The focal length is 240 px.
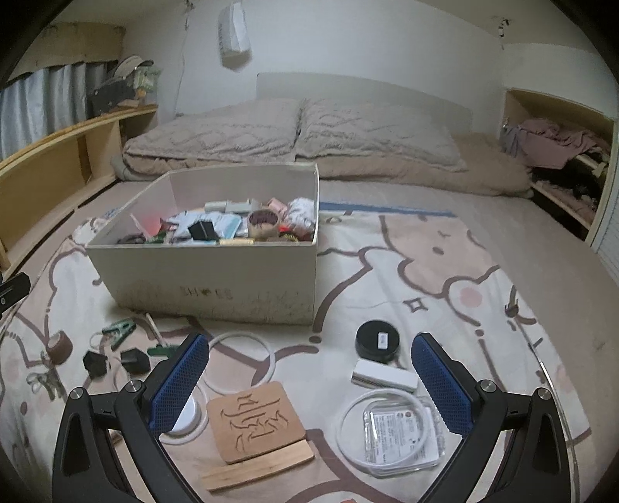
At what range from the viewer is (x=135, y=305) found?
0.26m

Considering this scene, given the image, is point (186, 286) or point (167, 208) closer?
point (186, 286)

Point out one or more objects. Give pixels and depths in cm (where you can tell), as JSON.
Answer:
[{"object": "wooden strip", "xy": [257, 466], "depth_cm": 13.7}, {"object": "white shoe box", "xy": [217, 279], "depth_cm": 22.6}, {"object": "carved wooden coaster", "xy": [255, 426], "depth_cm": 16.1}, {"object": "clear packet", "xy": [400, 437]}, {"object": "white bar", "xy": [383, 377], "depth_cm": 19.9}, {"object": "black round tin", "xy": [377, 341], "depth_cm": 23.7}]

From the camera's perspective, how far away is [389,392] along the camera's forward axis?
0.20 meters

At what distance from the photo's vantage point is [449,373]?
0.233ft

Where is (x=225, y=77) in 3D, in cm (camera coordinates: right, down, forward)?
(-41.1, -90.1, 82.2)

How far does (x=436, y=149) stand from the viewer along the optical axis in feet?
2.44

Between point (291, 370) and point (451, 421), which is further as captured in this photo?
point (291, 370)

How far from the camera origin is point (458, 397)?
60 millimetres

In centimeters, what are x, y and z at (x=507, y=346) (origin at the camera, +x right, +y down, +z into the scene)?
(26.1, 10.8, 22.5)

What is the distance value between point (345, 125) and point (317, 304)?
2.319 ft

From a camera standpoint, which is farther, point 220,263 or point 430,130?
point 430,130

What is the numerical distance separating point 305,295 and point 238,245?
0.09 metres

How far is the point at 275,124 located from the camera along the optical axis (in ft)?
2.43

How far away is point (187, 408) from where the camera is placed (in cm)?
16.6

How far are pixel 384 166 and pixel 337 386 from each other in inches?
29.16

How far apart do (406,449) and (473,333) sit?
0.18m

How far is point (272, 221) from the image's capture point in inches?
11.88
